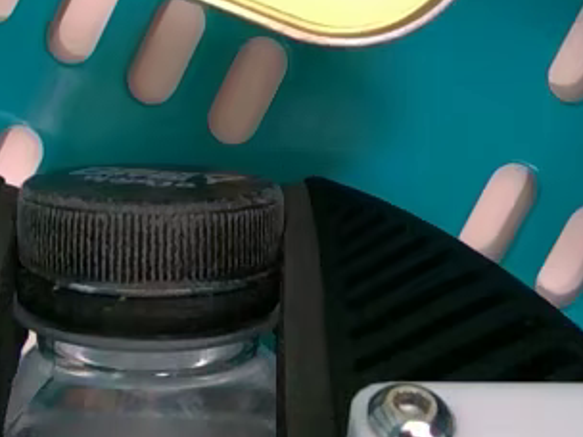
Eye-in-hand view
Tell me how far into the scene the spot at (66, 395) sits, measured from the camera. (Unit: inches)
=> 3.8
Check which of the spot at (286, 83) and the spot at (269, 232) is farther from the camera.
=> spot at (286, 83)
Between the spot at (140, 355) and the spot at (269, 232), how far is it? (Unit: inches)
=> 1.0
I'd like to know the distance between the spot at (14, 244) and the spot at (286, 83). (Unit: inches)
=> 2.6
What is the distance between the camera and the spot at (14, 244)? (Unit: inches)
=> 4.1
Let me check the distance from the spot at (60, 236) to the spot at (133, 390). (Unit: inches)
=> 0.9
